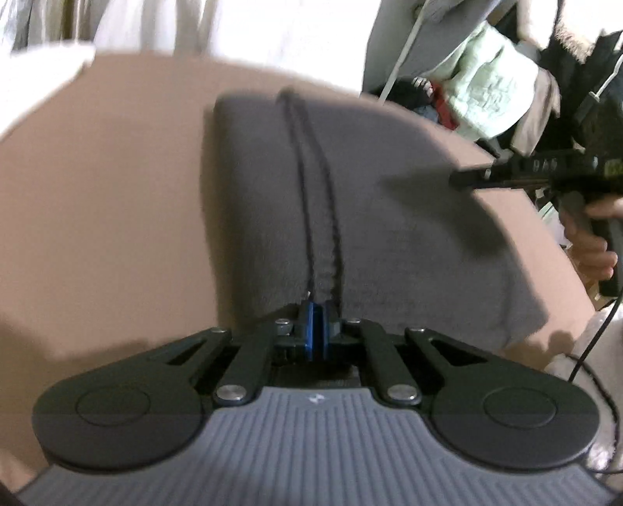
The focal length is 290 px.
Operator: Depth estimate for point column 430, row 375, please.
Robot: 7.6 centimeters
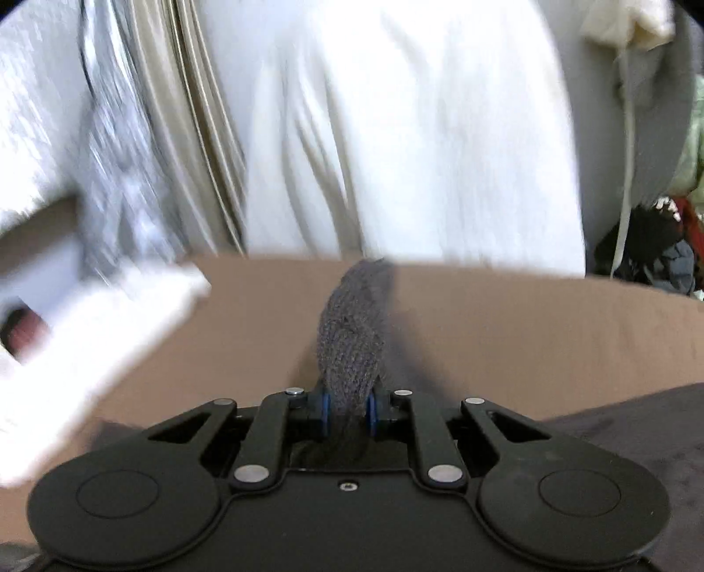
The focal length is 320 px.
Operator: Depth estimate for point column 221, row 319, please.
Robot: 43.3 centimeters
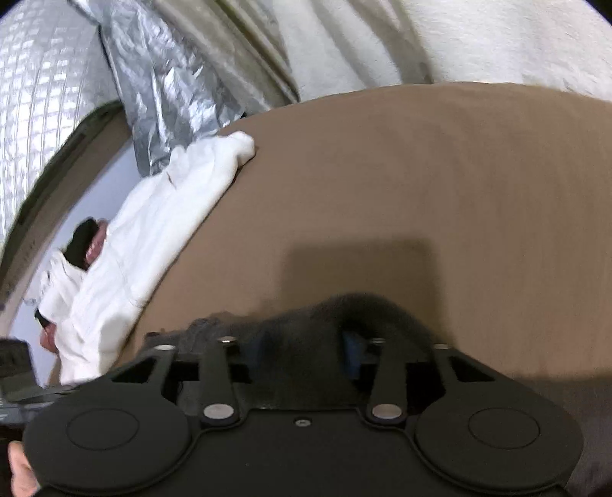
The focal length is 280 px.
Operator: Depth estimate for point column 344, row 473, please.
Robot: 4.0 centimeters
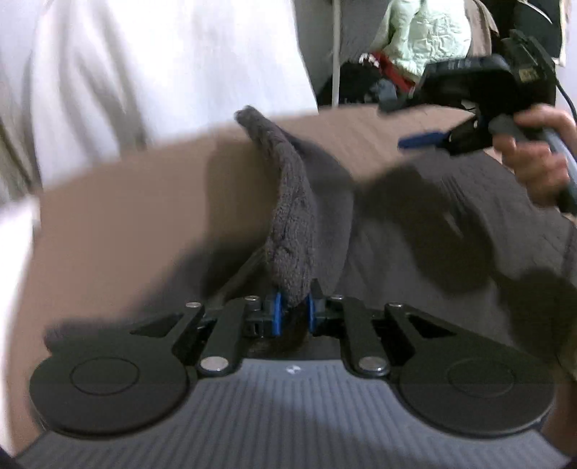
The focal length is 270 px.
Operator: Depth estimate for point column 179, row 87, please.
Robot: 52.1 centimeters
